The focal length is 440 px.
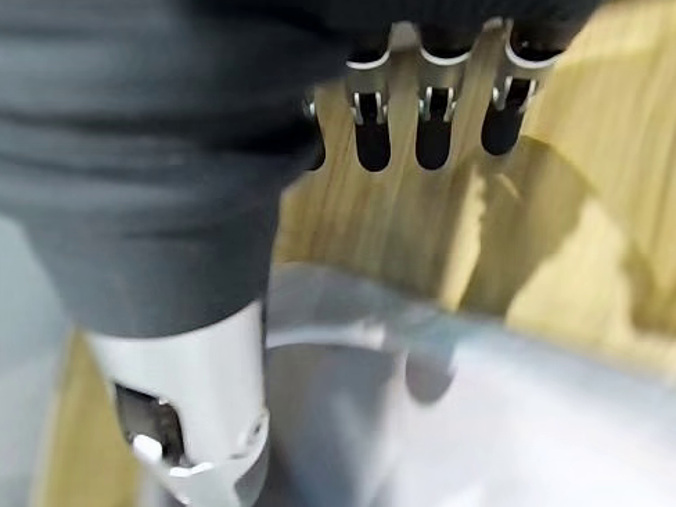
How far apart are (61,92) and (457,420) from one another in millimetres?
135

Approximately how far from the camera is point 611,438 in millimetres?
112

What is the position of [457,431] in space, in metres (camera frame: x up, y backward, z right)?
(-0.057, -0.139, 0.038)

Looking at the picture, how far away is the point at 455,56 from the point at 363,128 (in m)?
0.038

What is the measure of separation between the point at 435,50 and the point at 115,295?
0.109 m

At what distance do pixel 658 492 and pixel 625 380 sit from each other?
29mm

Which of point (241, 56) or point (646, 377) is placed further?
point (646, 377)

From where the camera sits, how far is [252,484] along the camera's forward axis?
0.084 m

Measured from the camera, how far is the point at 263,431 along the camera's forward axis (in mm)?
80

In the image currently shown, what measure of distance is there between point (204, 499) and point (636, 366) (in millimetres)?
120

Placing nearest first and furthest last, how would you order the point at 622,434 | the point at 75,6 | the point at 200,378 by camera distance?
1. the point at 75,6
2. the point at 200,378
3. the point at 622,434

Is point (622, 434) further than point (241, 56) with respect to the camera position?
Yes

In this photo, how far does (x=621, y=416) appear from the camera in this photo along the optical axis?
4.50 inches

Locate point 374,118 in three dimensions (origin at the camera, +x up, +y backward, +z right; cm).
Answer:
(4.6, -14.9, 1.2)

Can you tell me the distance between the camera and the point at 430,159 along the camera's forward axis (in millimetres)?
166

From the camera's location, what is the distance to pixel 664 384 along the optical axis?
118 mm

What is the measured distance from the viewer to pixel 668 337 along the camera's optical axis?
12.9cm

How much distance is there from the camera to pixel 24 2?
0.041 m

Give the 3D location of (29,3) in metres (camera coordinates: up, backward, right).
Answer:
(0.023, -0.041, -0.028)

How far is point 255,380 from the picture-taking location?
70 mm

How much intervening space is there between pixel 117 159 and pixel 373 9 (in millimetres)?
39

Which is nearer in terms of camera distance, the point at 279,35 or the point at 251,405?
the point at 279,35

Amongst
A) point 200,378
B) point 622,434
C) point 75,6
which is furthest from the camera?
point 622,434
